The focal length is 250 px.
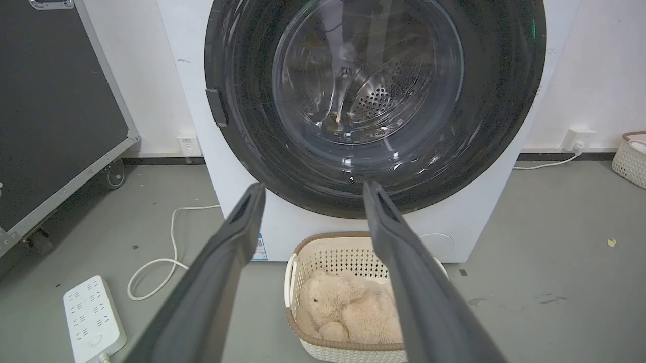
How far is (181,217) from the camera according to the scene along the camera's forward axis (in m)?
0.878

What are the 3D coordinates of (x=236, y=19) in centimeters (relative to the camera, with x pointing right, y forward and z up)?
(-11.4, 33.0, 21.3)

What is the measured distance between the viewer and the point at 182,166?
1167mm

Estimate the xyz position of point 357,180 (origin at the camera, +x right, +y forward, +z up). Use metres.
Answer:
(0.069, 0.469, -0.009)

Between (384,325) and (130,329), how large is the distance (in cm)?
58.6

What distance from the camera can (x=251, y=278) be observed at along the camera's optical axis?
65.9 cm

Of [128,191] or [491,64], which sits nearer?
[491,64]

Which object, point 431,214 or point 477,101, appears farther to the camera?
point 431,214

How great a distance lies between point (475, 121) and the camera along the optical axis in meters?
0.384

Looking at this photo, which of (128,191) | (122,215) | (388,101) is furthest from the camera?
(128,191)

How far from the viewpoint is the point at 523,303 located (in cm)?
57.4

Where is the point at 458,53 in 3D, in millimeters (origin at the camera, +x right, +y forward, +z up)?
(210, 371, 188)

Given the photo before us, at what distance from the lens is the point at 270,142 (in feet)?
1.427

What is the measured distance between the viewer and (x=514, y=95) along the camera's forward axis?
351mm

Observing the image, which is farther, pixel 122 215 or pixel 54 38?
pixel 122 215

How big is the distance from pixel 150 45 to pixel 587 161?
6.127 feet

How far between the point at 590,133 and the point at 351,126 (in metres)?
1.144

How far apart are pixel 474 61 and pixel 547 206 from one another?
79.1 cm

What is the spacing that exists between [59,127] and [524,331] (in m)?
1.402

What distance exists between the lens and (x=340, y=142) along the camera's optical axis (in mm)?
501

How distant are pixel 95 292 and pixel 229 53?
71.5cm

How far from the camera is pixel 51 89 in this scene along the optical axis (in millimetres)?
711

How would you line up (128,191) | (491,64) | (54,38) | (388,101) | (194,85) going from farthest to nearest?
(128,191) > (54,38) > (388,101) > (194,85) > (491,64)
